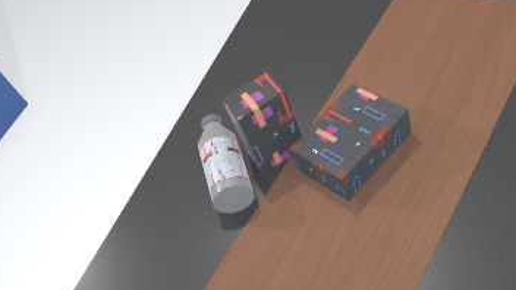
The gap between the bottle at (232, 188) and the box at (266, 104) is 0.006 metres.
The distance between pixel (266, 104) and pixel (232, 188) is 0.116 metres.
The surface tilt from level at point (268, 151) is 90 deg.
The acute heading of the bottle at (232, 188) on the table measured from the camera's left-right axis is 75 deg.
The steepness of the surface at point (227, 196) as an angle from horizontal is 89 deg.
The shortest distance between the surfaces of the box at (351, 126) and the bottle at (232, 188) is 0.064 metres.
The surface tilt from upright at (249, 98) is 90 deg.
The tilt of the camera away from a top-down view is 43 deg.
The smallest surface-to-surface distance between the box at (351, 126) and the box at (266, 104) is 0.017 metres.
